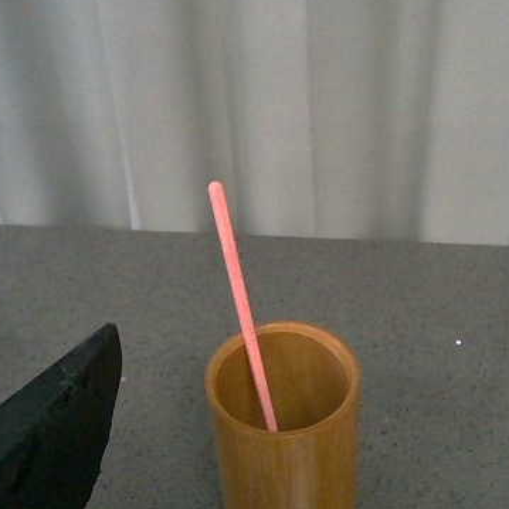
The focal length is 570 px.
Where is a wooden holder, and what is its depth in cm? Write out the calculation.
Location: (284, 470)
Edge pixels: (214, 434), (358, 434)
Size in the image = 358 - 214 = 144 px
Real size ~ 7.1 cm
Distance from the camera = focal length * real size / size in the image = 570 * 7.1 / 144 = 28.1 cm
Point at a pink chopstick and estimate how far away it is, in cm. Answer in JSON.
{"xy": [241, 308], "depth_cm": 30.6}
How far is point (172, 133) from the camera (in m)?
0.59
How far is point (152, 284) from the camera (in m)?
0.57
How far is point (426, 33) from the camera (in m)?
0.54
